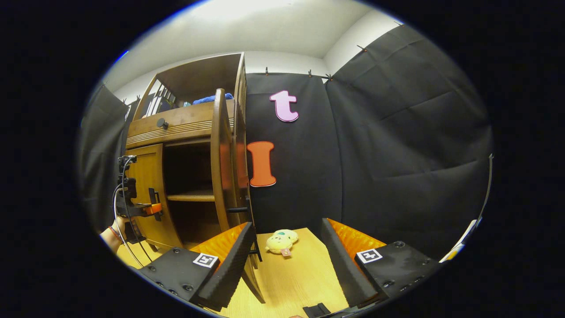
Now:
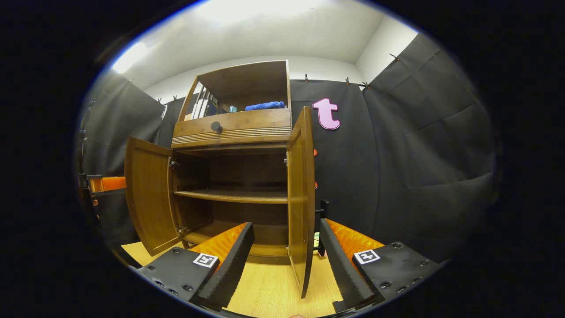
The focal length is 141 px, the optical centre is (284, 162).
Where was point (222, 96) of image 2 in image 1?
[180, 93]
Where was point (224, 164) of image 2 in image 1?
[180, 164]
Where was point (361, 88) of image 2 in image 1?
[324, 80]
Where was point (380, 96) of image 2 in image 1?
[343, 86]
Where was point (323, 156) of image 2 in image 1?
[281, 149]
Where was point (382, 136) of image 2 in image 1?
[344, 127]
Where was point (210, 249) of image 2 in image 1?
on the gripper
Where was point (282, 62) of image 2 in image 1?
[238, 55]
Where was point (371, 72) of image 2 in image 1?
[336, 65]
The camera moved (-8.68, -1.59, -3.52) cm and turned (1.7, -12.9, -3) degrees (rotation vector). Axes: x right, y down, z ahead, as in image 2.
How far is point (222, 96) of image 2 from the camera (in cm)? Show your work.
In image 1: (180, 93)
Lens distortion: too large to triangulate
Depth by eye ~ 93.0 cm
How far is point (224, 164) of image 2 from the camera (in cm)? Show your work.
In image 1: (180, 164)
Lens distortion: too large to triangulate
Depth by eye ~ 90.6 cm
